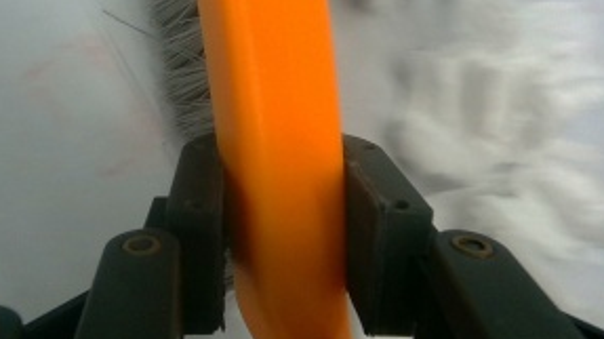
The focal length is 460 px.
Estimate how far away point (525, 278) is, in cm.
6.3
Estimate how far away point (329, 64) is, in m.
0.084
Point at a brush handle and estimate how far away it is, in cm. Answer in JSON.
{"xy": [270, 53], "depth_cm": 8.1}
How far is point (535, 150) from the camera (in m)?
0.158
